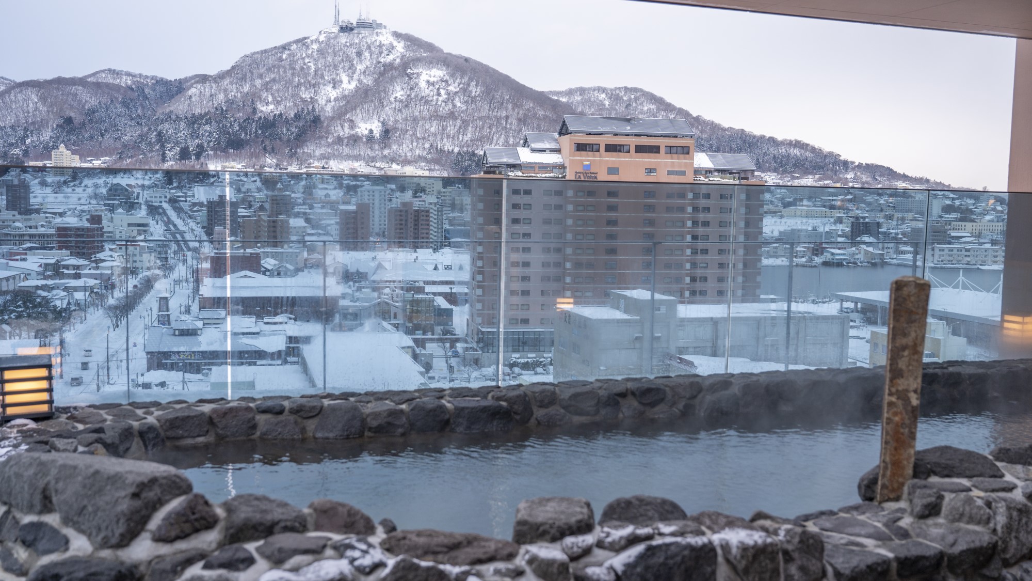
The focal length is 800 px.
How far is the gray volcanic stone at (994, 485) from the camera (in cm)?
297.9
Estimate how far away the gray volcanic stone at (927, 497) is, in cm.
286.1
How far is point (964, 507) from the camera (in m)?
2.80
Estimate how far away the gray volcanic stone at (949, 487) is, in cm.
296.5
